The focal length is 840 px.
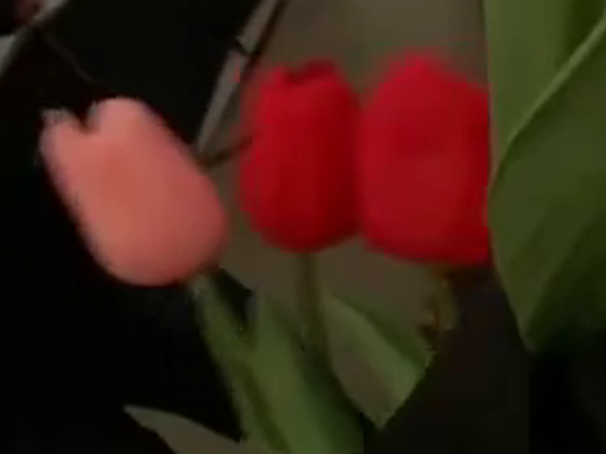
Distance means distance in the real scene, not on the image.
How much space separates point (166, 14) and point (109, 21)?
0.216m

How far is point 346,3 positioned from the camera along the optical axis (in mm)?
2926

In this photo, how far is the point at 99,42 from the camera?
2.753m

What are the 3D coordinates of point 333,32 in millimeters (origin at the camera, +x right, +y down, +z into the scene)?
(110, -664, 2866)

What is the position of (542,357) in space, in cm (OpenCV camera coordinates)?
(2.5, 1.3, 8.5)

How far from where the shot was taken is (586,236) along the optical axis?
0.083 m

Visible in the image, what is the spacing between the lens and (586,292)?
3.39 inches

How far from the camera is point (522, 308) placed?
0.292 feet

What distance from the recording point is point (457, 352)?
0.277 feet

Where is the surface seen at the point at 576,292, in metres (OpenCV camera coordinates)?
(0.029, 0.007, 0.086)

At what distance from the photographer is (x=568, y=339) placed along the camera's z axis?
8.6 cm

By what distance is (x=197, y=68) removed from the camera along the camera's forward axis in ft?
9.772

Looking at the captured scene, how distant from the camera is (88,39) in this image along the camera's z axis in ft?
8.945
